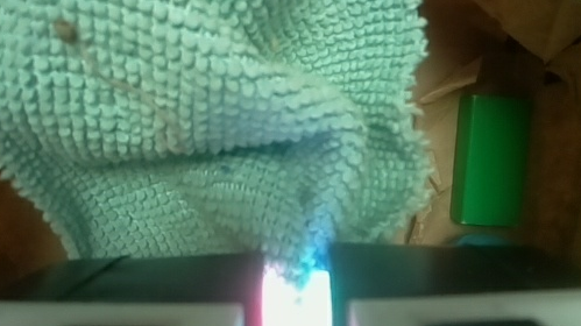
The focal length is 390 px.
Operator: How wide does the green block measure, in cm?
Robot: ~3.4 cm.
